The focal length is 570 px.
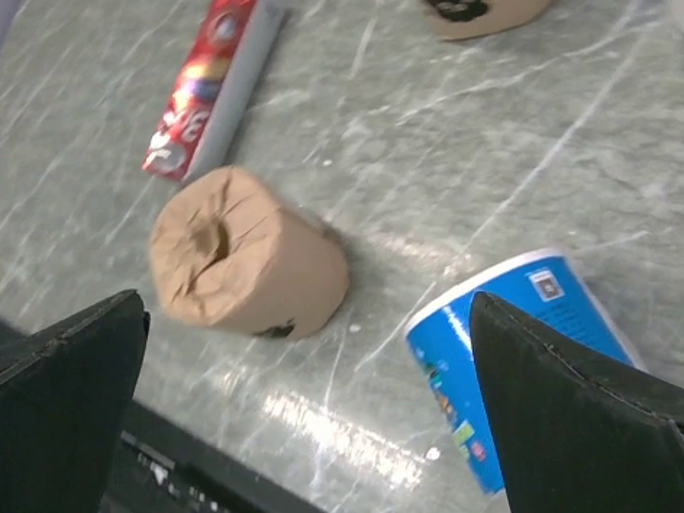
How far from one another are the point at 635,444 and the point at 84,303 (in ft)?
1.861

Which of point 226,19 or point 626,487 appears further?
point 226,19

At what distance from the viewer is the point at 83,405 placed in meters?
0.113

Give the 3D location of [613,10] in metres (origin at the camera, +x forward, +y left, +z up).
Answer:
(0.418, -0.201, 0.182)

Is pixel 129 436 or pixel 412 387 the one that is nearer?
pixel 412 387

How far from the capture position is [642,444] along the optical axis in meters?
0.069

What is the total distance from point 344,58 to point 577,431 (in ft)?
1.506

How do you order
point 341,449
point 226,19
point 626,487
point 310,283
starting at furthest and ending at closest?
point 226,19 > point 341,449 > point 310,283 > point 626,487

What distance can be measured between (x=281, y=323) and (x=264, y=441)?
0.356 feet

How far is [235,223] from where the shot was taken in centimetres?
36.9

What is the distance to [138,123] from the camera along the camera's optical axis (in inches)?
22.81

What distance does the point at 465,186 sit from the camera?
0.433 metres

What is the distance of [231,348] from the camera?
483 mm

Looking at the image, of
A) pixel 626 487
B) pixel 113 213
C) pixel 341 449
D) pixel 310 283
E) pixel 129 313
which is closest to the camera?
pixel 626 487

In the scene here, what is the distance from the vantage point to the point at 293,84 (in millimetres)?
514

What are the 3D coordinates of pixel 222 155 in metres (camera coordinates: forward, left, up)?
(0.516, 0.110, 0.092)

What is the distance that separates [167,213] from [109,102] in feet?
0.919

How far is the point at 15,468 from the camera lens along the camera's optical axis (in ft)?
0.292

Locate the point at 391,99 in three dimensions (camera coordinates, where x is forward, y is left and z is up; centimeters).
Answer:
(47.3, -4.2, 13.1)

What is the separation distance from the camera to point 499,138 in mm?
431

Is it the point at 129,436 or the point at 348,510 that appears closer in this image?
the point at 348,510

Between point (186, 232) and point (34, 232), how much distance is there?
32.1 cm

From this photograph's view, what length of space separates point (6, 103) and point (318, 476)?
579 millimetres
